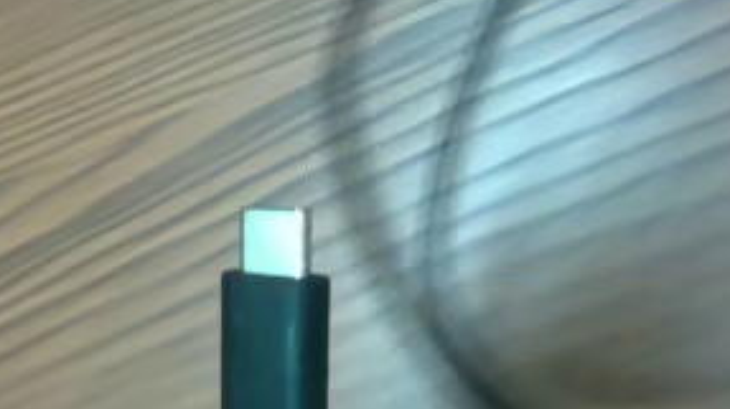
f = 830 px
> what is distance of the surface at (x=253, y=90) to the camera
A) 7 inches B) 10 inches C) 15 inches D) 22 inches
B) 10 inches
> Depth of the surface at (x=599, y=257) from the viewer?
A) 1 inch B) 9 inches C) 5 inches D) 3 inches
B) 9 inches
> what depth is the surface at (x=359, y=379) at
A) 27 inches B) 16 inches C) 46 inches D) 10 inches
D) 10 inches
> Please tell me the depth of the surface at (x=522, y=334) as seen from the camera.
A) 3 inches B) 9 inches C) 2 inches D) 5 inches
B) 9 inches
